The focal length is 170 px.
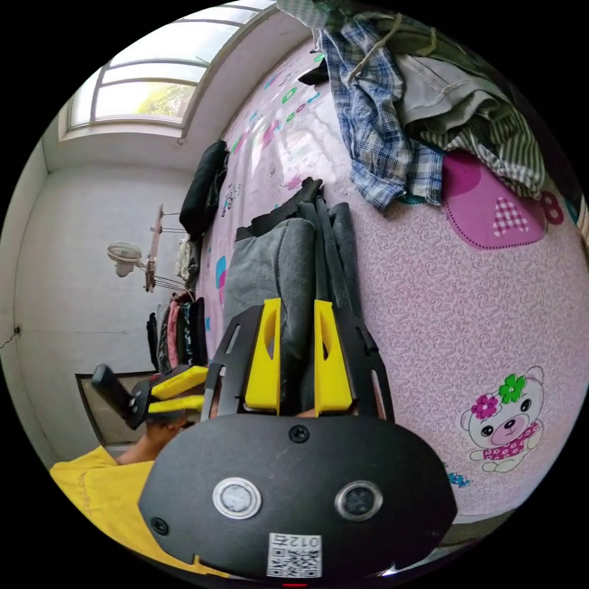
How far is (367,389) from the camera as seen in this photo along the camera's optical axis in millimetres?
62

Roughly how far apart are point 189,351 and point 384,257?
41.63 inches

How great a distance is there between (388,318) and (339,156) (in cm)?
30.7

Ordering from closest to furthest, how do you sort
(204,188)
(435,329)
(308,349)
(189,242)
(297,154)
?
1. (435,329)
2. (308,349)
3. (297,154)
4. (204,188)
5. (189,242)

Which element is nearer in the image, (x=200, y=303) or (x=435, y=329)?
(x=435, y=329)

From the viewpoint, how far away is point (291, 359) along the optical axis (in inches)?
9.11

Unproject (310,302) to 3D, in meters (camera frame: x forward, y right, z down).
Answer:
(0.230, 0.019, 0.004)

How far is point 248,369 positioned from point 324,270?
176 millimetres

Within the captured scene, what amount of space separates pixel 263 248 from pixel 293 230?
100 mm

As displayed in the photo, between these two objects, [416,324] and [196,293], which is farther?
[196,293]

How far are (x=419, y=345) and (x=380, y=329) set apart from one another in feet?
0.189

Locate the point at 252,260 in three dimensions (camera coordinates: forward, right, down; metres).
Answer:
(0.337, -0.089, -0.080)

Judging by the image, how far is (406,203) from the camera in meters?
0.182

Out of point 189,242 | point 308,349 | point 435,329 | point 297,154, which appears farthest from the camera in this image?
point 189,242

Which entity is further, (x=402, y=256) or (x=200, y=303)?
(x=200, y=303)

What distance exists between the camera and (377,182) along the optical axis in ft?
0.654

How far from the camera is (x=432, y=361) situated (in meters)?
0.161

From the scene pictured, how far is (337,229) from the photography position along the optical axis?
0.235 m

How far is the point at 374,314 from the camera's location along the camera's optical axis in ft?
0.735

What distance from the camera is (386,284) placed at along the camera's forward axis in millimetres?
212

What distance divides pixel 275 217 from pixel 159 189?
2566 millimetres

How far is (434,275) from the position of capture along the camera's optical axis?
0.536 feet

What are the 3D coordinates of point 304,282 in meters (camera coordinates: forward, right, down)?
(0.226, 0.010, -0.023)
